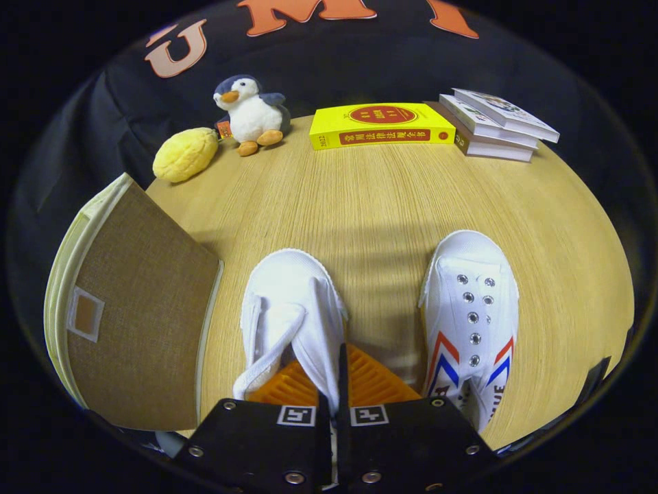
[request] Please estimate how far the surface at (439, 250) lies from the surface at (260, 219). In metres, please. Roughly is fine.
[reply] About 0.22 metres apart.
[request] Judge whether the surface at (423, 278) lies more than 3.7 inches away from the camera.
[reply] yes
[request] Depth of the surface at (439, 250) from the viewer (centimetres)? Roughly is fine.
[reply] It's roughly 17 centimetres from the lens.
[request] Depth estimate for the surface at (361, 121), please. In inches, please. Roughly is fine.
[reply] It's 14 inches away.
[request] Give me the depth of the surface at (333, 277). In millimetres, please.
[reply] It's about 218 millimetres away.
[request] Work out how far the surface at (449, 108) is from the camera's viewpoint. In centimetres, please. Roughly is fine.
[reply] 35 centimetres.
